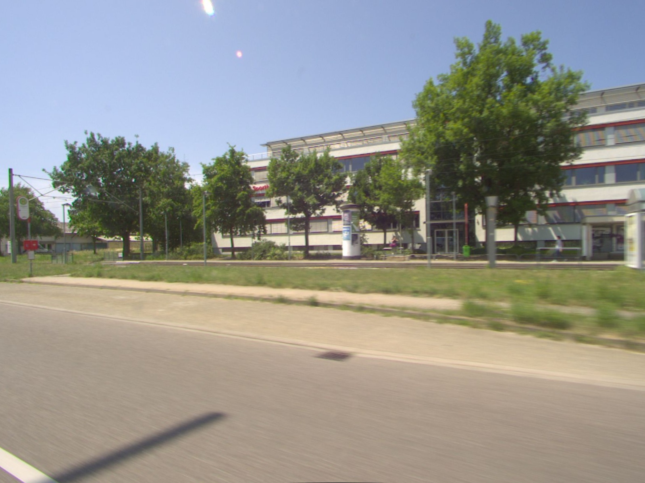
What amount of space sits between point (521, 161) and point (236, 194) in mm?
24472

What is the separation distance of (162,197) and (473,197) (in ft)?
100

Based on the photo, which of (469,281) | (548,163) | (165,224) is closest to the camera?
(469,281)

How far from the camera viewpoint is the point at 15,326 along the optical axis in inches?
339

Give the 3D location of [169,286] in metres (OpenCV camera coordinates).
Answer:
(-5.47, 1.56, 14.38)

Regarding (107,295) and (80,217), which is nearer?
(107,295)

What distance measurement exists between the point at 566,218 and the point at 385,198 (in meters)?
17.6

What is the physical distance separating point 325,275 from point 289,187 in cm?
1965

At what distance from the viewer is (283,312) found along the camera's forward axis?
9271 mm

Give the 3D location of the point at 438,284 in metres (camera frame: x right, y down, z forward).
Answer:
(3.55, 1.26, 11.96)

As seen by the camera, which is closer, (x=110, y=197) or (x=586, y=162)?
(x=586, y=162)

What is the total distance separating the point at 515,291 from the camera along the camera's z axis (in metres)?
9.55

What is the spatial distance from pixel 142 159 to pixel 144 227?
1215 cm

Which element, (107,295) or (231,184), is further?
(231,184)

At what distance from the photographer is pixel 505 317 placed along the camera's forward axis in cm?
711

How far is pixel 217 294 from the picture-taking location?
1210 cm

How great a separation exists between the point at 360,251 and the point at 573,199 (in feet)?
64.0

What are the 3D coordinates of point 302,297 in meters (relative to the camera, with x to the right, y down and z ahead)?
(-0.52, 1.45, 10.61)

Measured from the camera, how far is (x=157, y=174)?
43.2 meters

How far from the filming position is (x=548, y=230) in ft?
116

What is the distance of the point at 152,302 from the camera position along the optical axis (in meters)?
11.5

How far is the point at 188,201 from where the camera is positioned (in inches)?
1729

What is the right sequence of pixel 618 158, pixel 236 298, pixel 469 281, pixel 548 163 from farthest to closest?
pixel 618 158
pixel 548 163
pixel 469 281
pixel 236 298
